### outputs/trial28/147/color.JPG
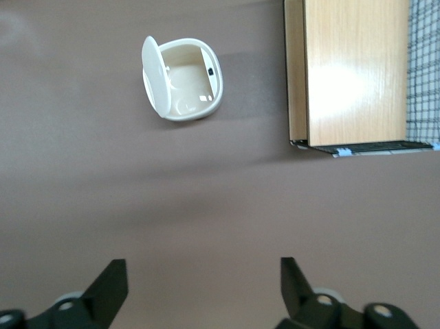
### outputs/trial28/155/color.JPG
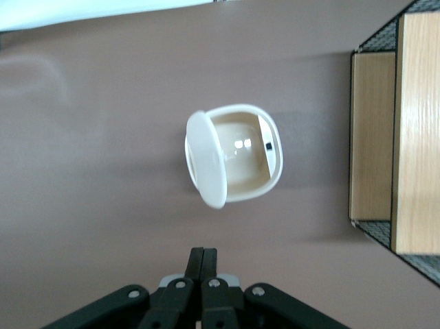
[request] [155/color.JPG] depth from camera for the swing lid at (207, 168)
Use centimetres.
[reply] Around 31.3 cm.
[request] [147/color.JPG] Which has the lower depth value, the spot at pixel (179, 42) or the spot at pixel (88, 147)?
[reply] It looks like the spot at pixel (179, 42) is nearer.
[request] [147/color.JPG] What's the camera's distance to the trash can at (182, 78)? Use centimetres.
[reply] Maybe 57.2 cm.
